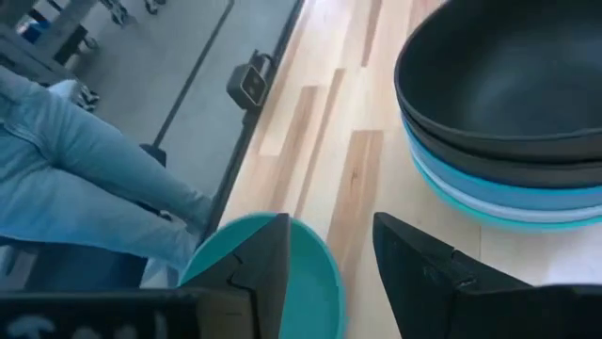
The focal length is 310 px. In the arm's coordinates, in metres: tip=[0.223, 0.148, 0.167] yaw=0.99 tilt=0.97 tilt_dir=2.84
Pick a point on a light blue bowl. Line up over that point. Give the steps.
Light blue bowl: at (502, 194)
Where the gripper would land: (398, 301)
Gap right in the picture ≈ 0.073 m
Gap up in the picture ≈ 0.032 m
Picture right, in the arm's axes = (cos(yaw), sin(yaw)) = (cos(0.99), sin(0.99)) = (0.549, 0.836)
Picture up, in the arm's axes = (-sin(yaw), cos(yaw)) = (-0.836, 0.549)
Move = gap right * picture right + gap up * picture up = 0.073 * (0.549, 0.836) + 0.032 * (-0.836, 0.549) = (0.013, 0.079) m
New position = tip + move = (0.223, 0.148) + (0.013, 0.079) = (0.236, 0.227) m
Distance to move = sqrt(0.013^2 + 0.079^2) = 0.080 m
Already lined up (within 0.02 m)? 0.080 >= 0.02, so no
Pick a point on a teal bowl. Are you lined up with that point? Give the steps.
Teal bowl: at (314, 319)
Where the gripper would land: (398, 301)
Gap right in the picture ≈ -0.072 m
Gap up in the picture ≈ -0.012 m
Picture right, in the arm's axes = (cos(yaw), sin(yaw)) = (cos(0.99), sin(0.99)) = (0.549, 0.836)
Picture up, in the arm's axes = (-sin(yaw), cos(yaw)) = (-0.836, 0.549)
Move = gap right * picture right + gap up * picture up = -0.072 * (0.549, 0.836) + (-0.012) * (-0.836, 0.549) = (-0.029, -0.067) m
New position = tip + move = (0.223, 0.148) + (-0.029, -0.067) = (0.194, 0.081) m
Distance to move = sqrt((-0.029)^2 + (-0.067)^2) = 0.073 m
Lined up (within 0.02 m)? 0.073 >= 0.02, so no
